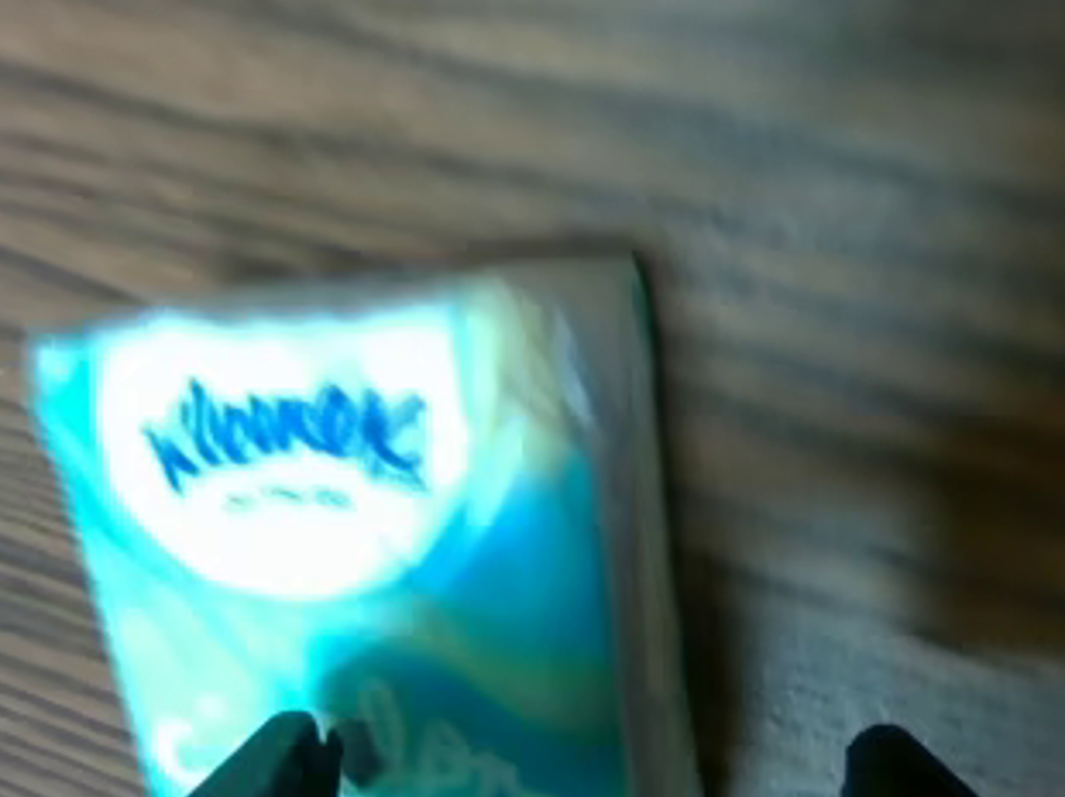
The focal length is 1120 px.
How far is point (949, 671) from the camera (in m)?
0.11
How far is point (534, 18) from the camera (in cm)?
10.4
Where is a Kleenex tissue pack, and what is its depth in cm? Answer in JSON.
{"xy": [362, 465], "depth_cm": 9.5}
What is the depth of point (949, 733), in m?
0.11
